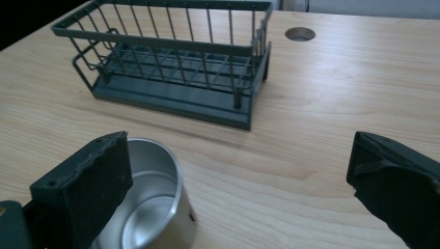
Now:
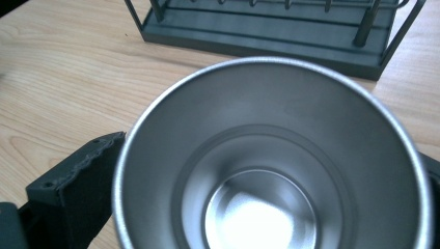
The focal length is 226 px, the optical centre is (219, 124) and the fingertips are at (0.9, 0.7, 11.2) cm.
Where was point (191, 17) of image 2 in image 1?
[130, 82]
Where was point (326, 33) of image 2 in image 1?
[219, 99]
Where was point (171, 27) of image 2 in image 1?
[115, 89]
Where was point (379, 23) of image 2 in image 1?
[248, 93]
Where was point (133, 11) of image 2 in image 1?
[82, 76]
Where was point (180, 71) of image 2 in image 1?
[119, 124]
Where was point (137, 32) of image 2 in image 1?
[89, 91]
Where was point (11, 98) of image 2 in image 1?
out of view
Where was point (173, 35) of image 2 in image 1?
[117, 96]
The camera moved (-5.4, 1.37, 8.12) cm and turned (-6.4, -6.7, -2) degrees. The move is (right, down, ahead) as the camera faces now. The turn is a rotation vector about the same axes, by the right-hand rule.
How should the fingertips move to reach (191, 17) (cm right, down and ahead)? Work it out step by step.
Match in image 1: (130, 82)
Lens distortion: small
Without the rotation = (130, 82) rotated by (6.4, 6.7, 2) degrees = (159, 55)
Shift in y = 55 - 17 = 38 px
Pixels from centre = 55 - 124 = -69 px
Depth = (focal length × move down - pixels from centre × move ahead) / shift = (226 × 1.37 - (-69) × 8.12) / 38 = (309.62 - (-560.28)) / 38 = 869.9 / 38 = 22.9 cm
Right of the camera = (x - centre x) × depth / focal length = (191 - 219) × 22.9 / 226 = -2.8 cm
Down from the camera = (y - centre y) × depth / focal length = (17 - 124) × 22.9 / 226 = -10.8 cm
From the fingertips = (right, down, depth) - fingertips = (-2.8, -10.8, 22.9) - (0.9, 0.7, 11.2) = (-3.7, -11.5, 11.7) cm
If I closed now, would that point be between the fingertips? no
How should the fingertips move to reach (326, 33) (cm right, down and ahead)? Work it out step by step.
Match in image 1: (219, 99)
Lens distortion: small
Without the rotation = (219, 99) rotated by (6.4, 6.7, 2) degrees = (247, 73)
Shift in x = 247 - 326 = -79 px
Pixels from centre = 247 - 219 = 28 px
Depth = (focal length × move right - pixels from centre × move ahead) / shift = (226 × (-5.4) - 28 × 8.12) / (-79) = (-1220.4 - 227.36) / (-79) = -1447.76 / (-79) = 18.3 cm
Right of the camera = (x - centre x) × depth / focal length = (326 - 219) × 18.3 / 226 = 8.7 cm
Down from the camera = (y - centre y) × depth / focal length = (33 - 124) × 18.3 / 226 = -7.4 cm
From the fingertips = (right, down, depth) - fingertips = (8.7, -7.4, 18.3) - (0.9, 0.7, 11.2) = (7.8, -8.1, 7.1) cm
If I closed now, would that point be between the fingertips? no
